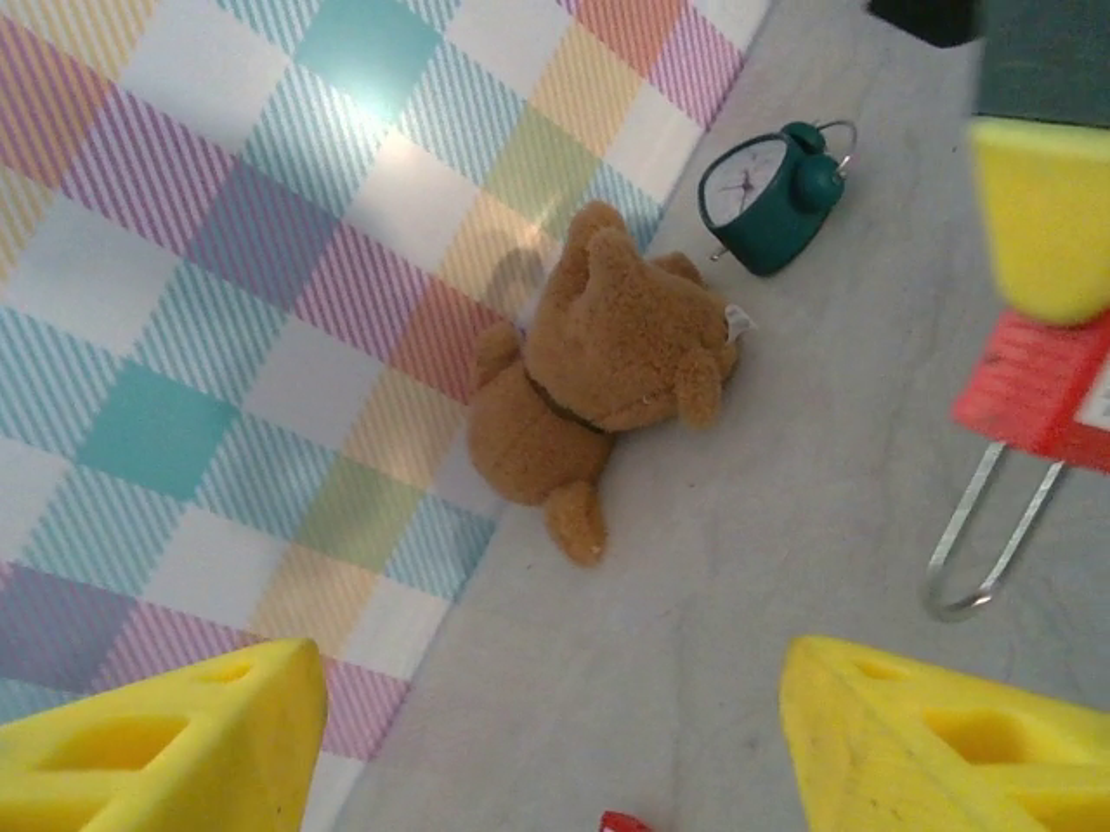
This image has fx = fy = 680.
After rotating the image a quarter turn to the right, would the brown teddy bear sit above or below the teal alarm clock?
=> Above
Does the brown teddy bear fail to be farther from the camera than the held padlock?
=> No
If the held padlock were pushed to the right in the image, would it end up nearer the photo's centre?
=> No
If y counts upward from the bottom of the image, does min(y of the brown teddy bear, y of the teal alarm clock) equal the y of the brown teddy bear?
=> Yes
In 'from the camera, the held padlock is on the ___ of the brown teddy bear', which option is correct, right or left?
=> Right
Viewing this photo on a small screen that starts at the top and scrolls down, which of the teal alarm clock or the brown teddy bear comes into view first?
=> The teal alarm clock
